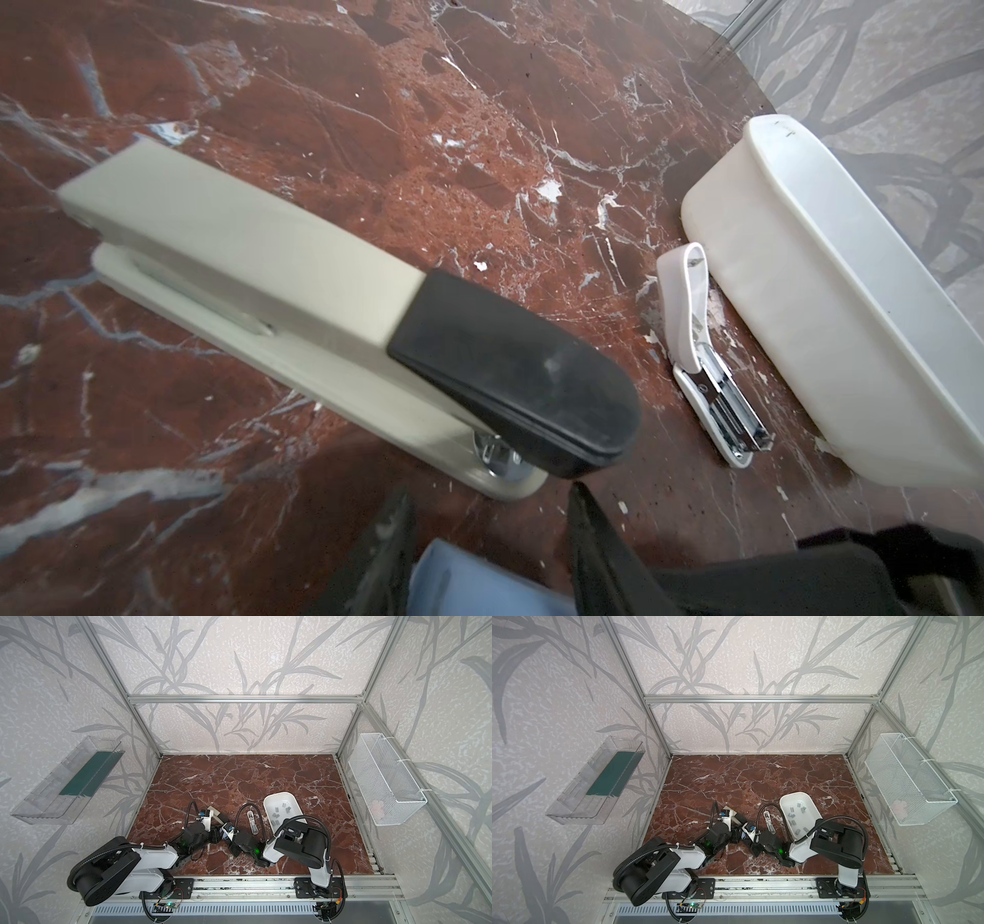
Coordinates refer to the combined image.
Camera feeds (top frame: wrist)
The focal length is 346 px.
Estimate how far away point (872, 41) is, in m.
0.52
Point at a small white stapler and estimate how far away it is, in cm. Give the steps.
Pixel: (707, 362)
Edges: (666, 252), (746, 466)
Apparent size = sqrt((746 - 666)^2 + (466 - 252)^2) = 228 px
Actual size ≈ 11.3 cm
Distance = focal length * actual size / apparent size = 346 * 11.3 / 228 = 17.1 cm
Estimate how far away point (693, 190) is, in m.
0.25
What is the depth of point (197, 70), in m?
0.14
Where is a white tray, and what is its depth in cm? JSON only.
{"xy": [798, 319], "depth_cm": 21.1}
